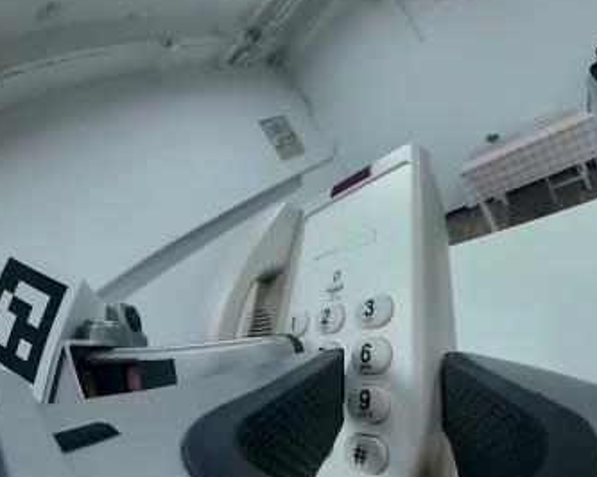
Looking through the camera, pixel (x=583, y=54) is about 120 cm away.
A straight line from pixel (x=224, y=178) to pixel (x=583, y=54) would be 368 cm long.
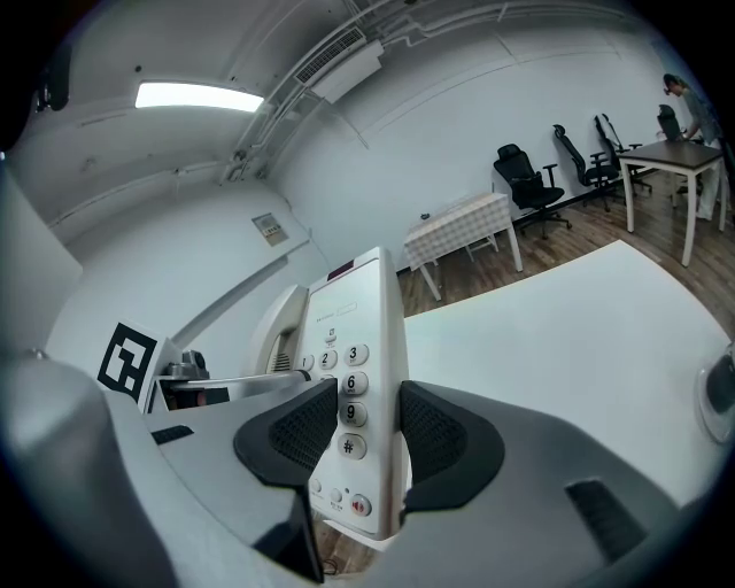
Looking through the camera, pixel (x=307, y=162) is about 239 cm away.
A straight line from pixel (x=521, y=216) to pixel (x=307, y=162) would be 345 cm long.
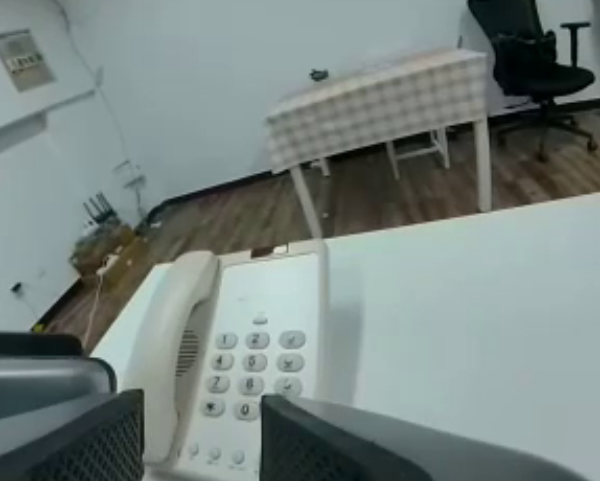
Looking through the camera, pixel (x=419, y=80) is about 126 cm away.
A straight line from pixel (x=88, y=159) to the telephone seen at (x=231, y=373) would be 290 cm long.
